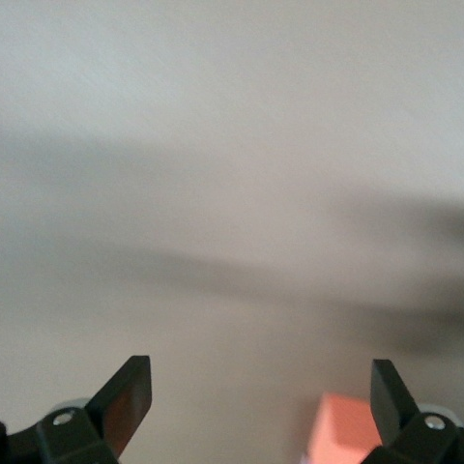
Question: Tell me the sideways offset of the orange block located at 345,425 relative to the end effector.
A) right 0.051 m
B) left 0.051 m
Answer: A

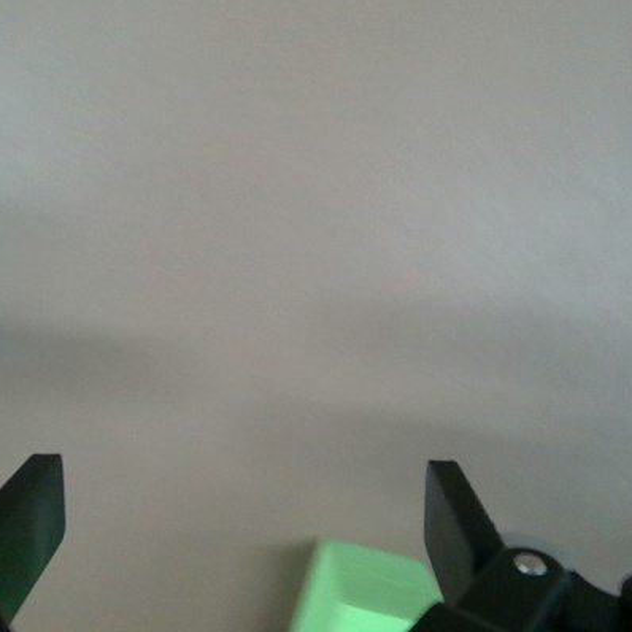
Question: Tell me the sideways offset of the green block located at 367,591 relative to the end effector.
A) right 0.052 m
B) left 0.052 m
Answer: A

